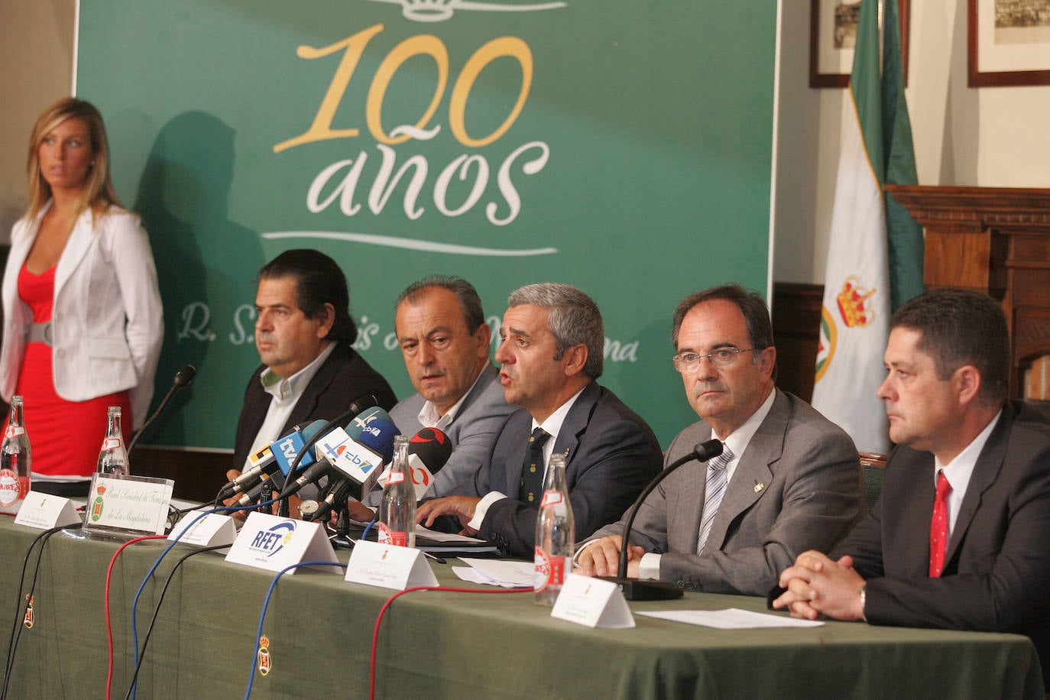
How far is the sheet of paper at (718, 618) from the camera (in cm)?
390.8
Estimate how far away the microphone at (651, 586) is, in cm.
428.1
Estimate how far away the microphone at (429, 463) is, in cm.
558.2
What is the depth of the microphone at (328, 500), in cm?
514.5
